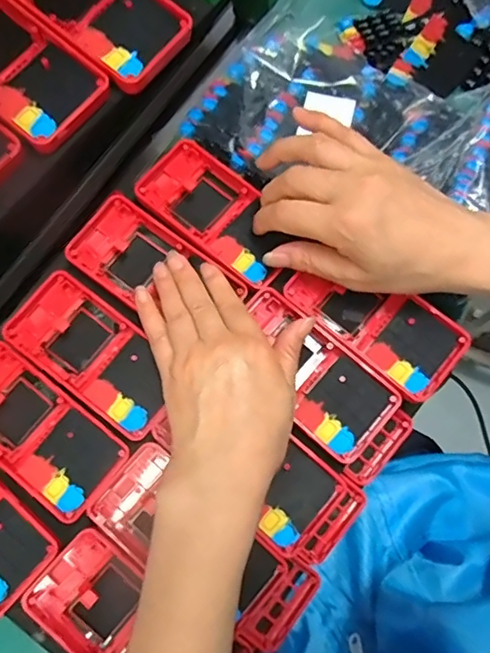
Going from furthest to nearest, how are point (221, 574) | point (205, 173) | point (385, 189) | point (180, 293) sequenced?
point (205, 173) → point (180, 293) → point (385, 189) → point (221, 574)

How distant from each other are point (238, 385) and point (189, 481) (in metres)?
0.06

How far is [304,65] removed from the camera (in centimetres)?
47.3

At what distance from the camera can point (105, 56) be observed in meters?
0.33

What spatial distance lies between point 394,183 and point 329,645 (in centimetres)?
32.9

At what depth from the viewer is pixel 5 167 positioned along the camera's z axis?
306mm

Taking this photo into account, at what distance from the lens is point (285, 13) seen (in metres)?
0.49

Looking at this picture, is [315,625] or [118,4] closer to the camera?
[118,4]

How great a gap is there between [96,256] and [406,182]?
21.5 cm

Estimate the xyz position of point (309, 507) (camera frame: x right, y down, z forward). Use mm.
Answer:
(42, 117, 326)

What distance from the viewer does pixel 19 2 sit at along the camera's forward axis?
0.33m

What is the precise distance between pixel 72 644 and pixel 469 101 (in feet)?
1.67

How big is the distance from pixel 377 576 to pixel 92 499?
234mm

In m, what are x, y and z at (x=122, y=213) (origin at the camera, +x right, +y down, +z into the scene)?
(-0.090, -0.082, 0.380)

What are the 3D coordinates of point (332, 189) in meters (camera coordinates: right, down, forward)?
(0.053, -0.083, 0.325)

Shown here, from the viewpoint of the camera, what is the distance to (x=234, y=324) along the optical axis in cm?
32.9

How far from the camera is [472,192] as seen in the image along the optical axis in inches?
16.72

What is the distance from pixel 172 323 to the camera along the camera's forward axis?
0.34 metres

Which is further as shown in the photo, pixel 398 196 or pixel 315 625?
pixel 315 625

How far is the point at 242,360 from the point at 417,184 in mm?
156

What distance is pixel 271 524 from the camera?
0.32 metres

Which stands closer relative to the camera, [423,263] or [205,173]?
[423,263]

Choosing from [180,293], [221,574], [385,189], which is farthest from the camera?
[180,293]
